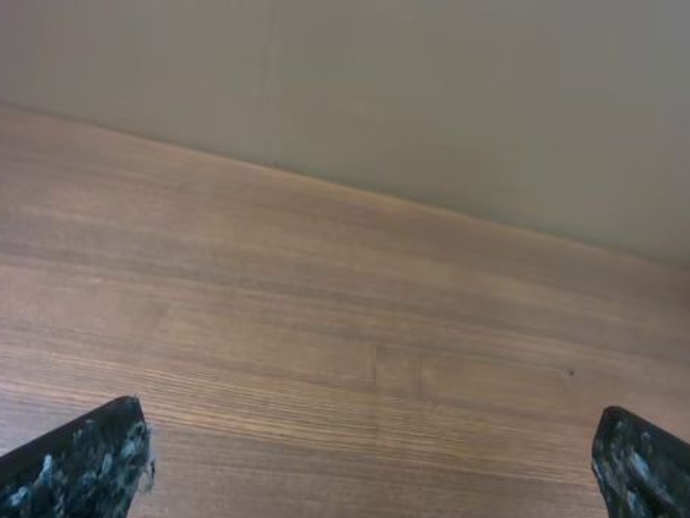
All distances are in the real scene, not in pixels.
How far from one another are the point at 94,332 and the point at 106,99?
1.191ft

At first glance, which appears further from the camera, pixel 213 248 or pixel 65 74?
pixel 65 74

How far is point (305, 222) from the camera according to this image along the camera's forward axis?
512 mm

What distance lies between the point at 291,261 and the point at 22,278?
207mm

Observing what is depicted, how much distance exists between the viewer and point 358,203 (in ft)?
1.90

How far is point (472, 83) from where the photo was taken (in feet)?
1.80

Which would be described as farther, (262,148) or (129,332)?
(262,148)

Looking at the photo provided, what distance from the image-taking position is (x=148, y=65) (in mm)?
552

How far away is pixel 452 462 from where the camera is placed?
0.30m

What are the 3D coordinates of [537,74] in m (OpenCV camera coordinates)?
(0.227, -0.218, 0.538)

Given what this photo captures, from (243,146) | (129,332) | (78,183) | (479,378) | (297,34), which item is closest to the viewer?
(129,332)

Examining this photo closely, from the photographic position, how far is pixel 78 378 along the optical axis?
29.6 centimetres

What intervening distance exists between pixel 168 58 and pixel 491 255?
437 millimetres

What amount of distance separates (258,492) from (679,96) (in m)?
0.63

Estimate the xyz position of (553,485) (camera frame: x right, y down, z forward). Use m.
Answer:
(0.140, 0.152, 0.304)

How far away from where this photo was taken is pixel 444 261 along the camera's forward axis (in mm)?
514

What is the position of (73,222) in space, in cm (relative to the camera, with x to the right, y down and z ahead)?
(-23.5, -3.2, 42.1)

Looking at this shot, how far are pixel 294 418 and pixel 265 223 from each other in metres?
0.24

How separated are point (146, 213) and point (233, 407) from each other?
0.24 m

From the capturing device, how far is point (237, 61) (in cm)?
54.6

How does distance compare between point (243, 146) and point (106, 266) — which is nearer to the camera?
point (106, 266)

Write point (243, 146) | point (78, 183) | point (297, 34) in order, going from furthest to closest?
point (243, 146) → point (297, 34) → point (78, 183)

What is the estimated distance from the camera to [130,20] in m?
0.53
